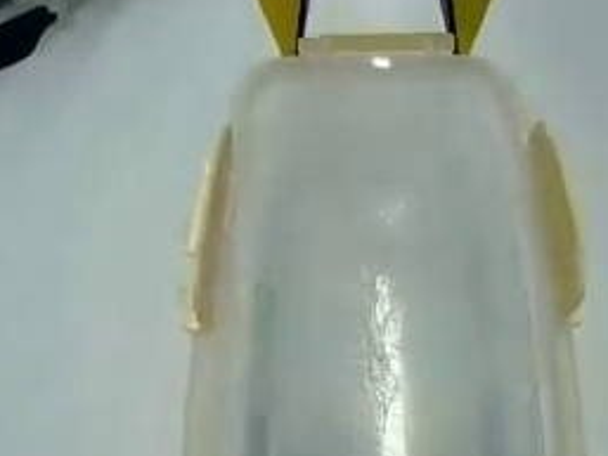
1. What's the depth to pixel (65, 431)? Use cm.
22.5 cm
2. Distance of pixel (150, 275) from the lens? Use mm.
264 mm
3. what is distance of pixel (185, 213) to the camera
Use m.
0.282 m
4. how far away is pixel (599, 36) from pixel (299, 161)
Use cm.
28.9 cm
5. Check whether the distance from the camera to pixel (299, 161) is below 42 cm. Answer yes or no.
Yes
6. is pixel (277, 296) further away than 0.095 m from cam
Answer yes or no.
Yes
